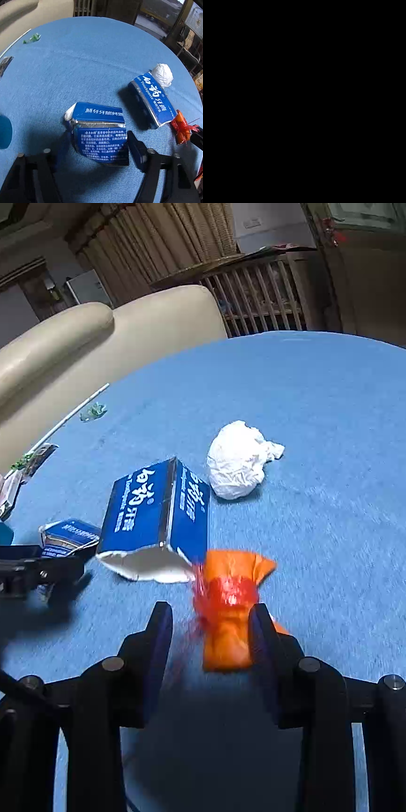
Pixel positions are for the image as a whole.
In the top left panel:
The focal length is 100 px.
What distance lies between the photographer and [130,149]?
0.088 metres

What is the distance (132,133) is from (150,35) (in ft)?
1.675

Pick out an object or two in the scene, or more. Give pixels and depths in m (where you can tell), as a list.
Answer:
- dark wrapper [3,66]
- round blue table [82,62]: 0.181 m
- crumpled white paper ball [162,74]: 0.151 m

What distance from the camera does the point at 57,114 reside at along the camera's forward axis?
127 mm

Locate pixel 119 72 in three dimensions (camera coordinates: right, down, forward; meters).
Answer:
(0.035, -0.056, 0.181)

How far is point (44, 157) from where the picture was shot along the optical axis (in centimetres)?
5.8

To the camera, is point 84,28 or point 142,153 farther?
point 84,28

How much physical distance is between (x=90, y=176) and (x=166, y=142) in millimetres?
139

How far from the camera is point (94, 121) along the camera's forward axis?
103mm

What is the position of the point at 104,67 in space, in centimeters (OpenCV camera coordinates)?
(0.6, -6.6, 18.1)

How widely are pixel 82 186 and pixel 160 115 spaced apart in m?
0.144

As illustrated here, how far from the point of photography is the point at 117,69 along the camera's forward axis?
0.606ft

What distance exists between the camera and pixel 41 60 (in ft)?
0.568

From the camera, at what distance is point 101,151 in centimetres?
9.6

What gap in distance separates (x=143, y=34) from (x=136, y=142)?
0.463 m

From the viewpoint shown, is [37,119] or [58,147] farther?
[37,119]

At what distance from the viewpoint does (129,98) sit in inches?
6.27

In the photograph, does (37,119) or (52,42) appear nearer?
(37,119)
